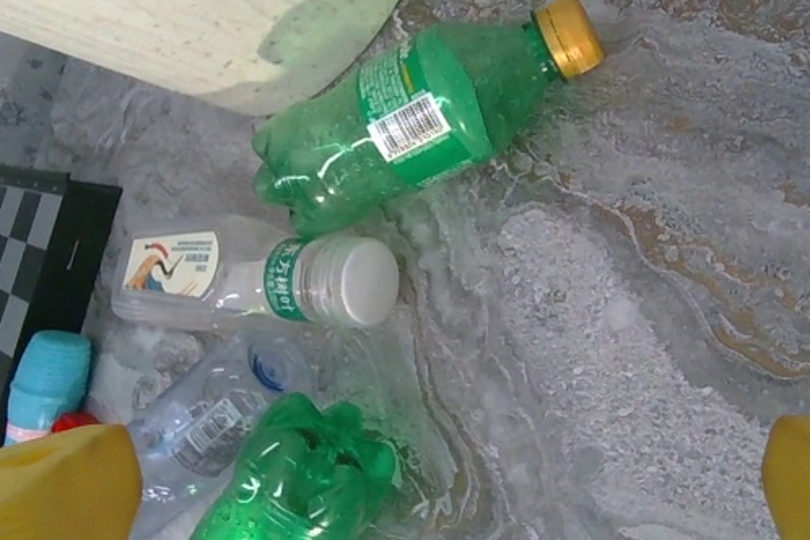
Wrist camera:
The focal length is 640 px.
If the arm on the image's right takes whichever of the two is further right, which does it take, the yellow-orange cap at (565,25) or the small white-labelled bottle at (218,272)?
the yellow-orange cap
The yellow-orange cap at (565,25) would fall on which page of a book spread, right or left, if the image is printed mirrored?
left
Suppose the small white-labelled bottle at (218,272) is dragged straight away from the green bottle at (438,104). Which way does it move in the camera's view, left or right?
left
